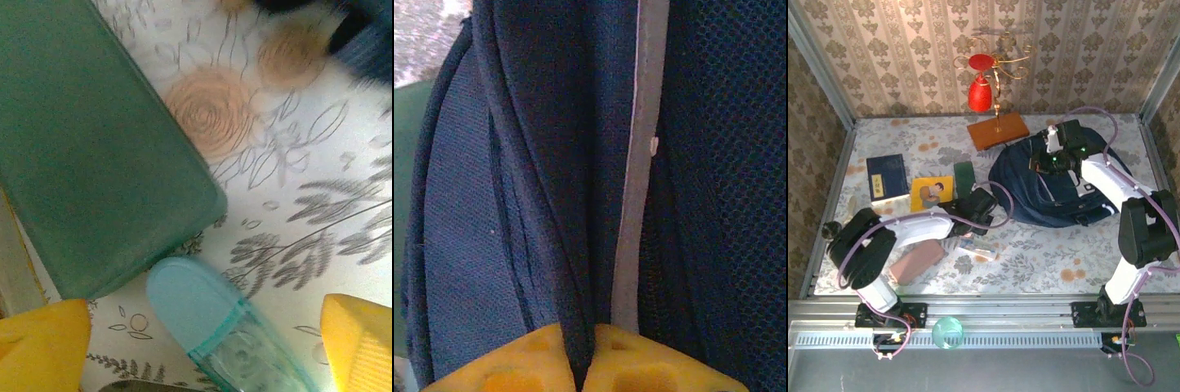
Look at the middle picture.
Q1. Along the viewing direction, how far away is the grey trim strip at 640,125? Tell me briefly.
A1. From the viewpoint of this photo, the grey trim strip at 640,125 is 9.6 centimeters away.

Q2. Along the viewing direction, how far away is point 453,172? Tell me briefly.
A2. From the viewpoint of this photo, point 453,172 is 15.0 centimeters away.

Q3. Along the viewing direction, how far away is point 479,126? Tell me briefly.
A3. From the viewpoint of this photo, point 479,126 is 14.2 centimeters away.

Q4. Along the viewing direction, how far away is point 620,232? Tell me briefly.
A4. From the viewpoint of this photo, point 620,232 is 9.6 centimeters away.

